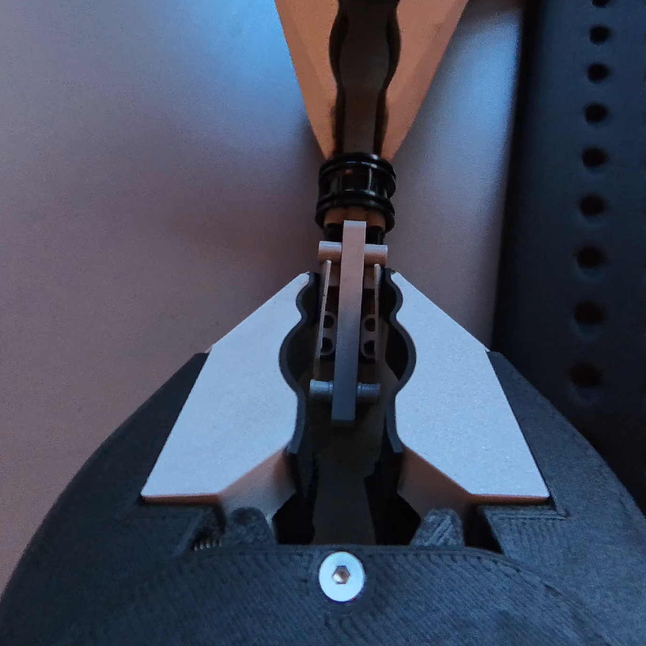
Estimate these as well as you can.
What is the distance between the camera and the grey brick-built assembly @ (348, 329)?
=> ~5.0 inches
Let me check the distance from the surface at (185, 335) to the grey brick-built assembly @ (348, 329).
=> ~2.7 inches
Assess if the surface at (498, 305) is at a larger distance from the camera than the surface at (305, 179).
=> Nope
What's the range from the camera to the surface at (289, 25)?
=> ~5.0 inches
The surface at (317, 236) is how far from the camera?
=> ~6.3 inches
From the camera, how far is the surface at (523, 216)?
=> ~5.5 inches
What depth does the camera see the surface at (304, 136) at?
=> ~6.9 inches
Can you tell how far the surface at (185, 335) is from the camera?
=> ~6.1 inches
